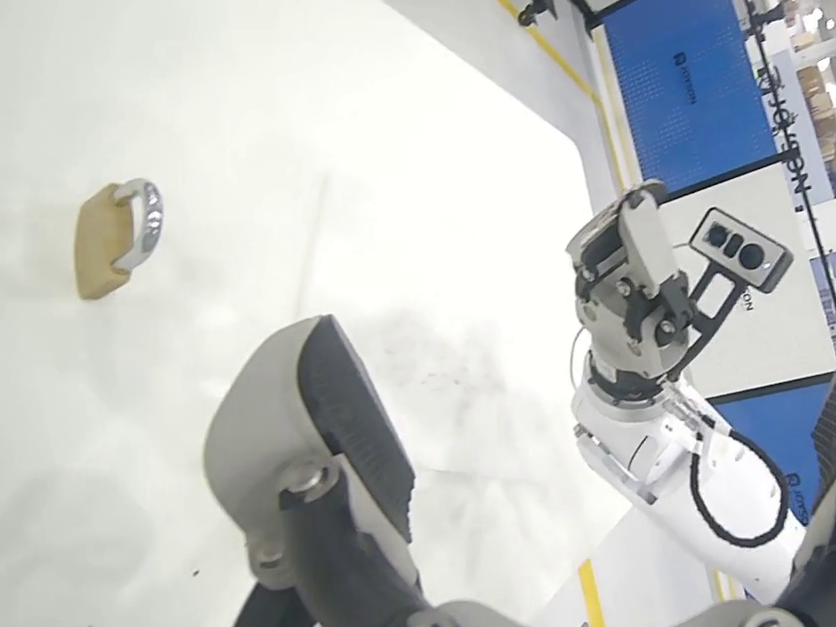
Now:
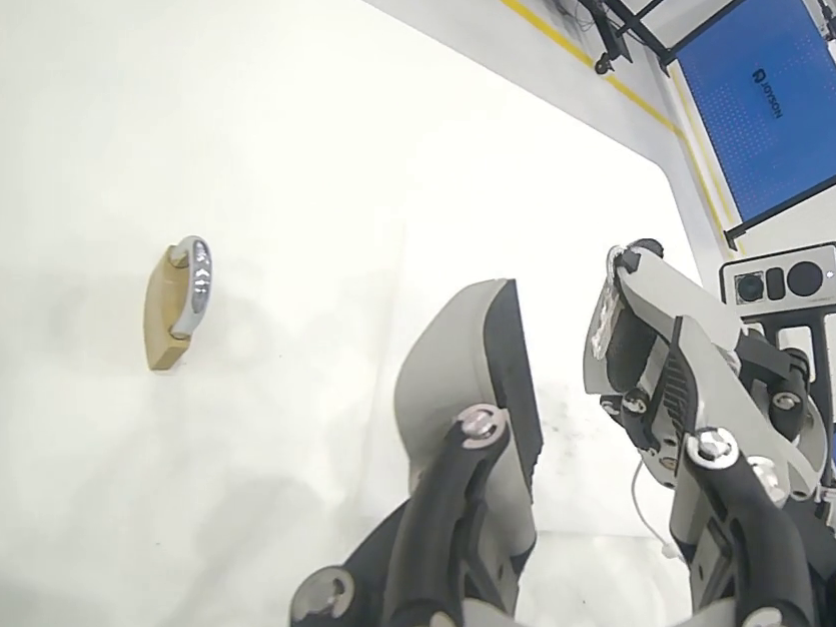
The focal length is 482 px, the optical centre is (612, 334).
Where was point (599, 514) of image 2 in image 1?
[491, 458]
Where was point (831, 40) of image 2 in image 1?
[750, 35]
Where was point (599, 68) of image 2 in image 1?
[522, 19]
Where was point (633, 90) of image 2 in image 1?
[554, 48]
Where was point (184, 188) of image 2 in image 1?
[114, 122]
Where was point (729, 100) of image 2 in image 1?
[650, 77]
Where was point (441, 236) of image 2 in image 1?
[360, 191]
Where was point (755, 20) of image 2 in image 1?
[683, 1]
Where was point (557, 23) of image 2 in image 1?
out of view
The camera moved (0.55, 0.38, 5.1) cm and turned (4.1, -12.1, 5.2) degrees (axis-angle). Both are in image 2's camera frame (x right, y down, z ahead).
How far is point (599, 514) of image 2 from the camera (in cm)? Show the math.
In image 1: (491, 458)
Lens distortion: small
Without the rotation = (491, 458) rotated by (-4.1, 12.1, -5.2) degrees = (607, 497)
Shift in y = 497 - 514 = -17 px
Pixels from centre = 497 - 334 = 163 px
Depth = (focal length · move down - pixels from centre · move ahead) / shift = (482 · 0.38 - 163 · 5.1) / (-17) = (183.16 - 831.3) / (-17) = -648.14 / (-17) = 38.1 cm
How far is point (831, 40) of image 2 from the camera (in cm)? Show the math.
In image 1: (750, 35)
Lens distortion: too large to triangulate
Estimated depth ≈ 298.0 cm
